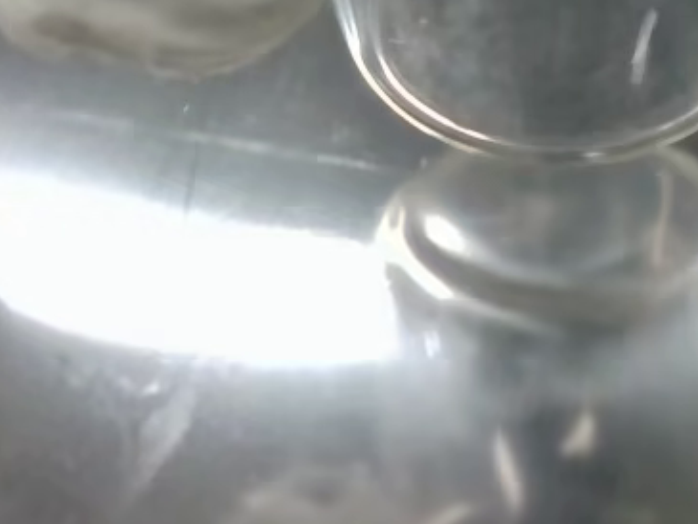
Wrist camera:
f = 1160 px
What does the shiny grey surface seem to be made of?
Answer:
Metal, probably stainless steel
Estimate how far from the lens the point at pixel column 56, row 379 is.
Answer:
About 9.6 in.
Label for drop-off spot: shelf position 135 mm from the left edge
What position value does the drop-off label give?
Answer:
135 mm
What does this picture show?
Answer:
A blurry close-up of a shiny grey surface with a bright glare across it, a clear rounded object at the upper right and part of a pale object at the upper left.
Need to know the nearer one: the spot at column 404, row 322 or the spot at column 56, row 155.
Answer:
The spot at column 404, row 322.
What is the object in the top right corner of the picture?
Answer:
A clear, round-edged container, possibly glass
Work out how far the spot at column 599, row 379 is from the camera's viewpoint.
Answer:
About 9.1 in.
